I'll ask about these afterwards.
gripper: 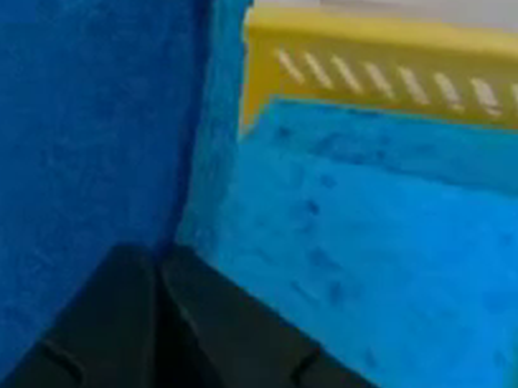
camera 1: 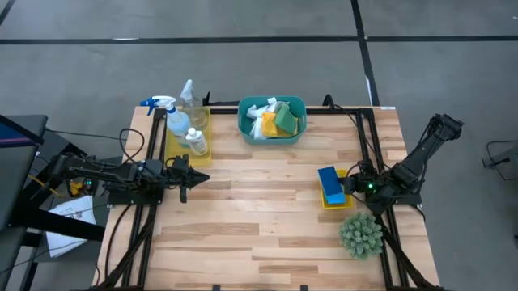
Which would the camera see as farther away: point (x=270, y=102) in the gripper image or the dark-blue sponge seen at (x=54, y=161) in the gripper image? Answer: point (x=270, y=102) in the gripper image
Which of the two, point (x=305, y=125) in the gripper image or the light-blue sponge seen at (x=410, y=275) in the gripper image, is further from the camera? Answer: point (x=305, y=125) in the gripper image
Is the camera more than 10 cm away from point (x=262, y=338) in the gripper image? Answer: No.
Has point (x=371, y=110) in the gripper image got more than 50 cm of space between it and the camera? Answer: No.
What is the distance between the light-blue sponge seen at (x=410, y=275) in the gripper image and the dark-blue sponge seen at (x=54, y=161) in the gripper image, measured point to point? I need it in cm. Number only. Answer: 6.9
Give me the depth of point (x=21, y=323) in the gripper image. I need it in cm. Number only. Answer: 11.5
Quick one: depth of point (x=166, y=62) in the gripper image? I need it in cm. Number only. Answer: 11.1
